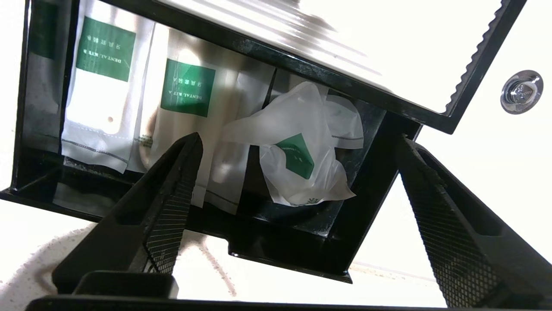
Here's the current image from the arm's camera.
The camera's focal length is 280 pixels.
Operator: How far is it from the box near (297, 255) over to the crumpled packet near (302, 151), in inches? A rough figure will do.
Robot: Looks like 3 in.
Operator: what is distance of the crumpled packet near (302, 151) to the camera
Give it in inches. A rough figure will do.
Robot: Depth: 7 in.
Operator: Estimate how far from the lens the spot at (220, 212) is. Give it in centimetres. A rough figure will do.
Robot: About 19 cm from the camera.
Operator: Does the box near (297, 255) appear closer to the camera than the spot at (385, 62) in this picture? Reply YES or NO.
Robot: NO
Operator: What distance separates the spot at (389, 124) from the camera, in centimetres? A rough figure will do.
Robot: Roughly 18 cm.
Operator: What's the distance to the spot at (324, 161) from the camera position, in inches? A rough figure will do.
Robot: The camera is 7 in from the spot at (324, 161).
